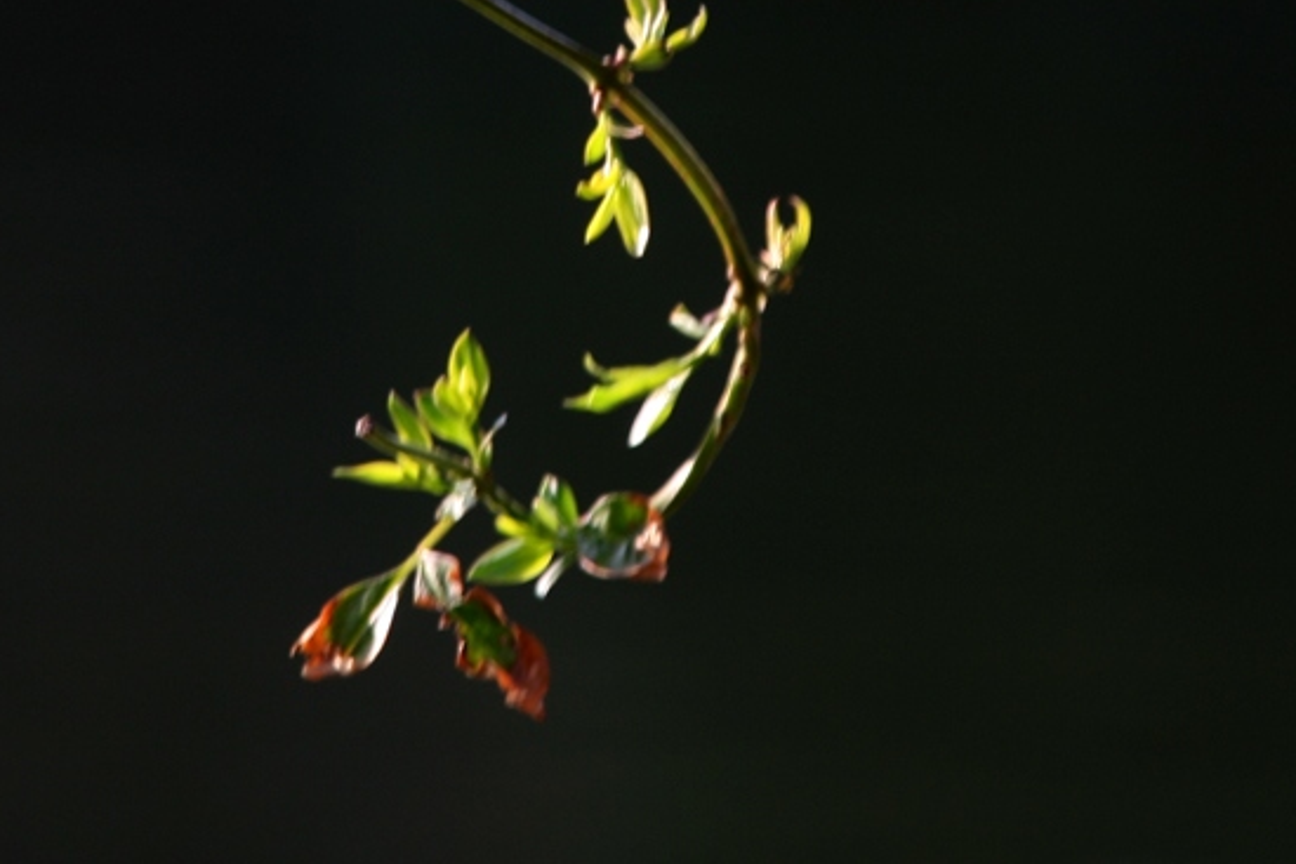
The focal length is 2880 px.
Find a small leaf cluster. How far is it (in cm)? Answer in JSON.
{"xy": [514, 559], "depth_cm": 33.9}
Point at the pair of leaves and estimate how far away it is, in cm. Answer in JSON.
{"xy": [437, 429], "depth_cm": 35.5}
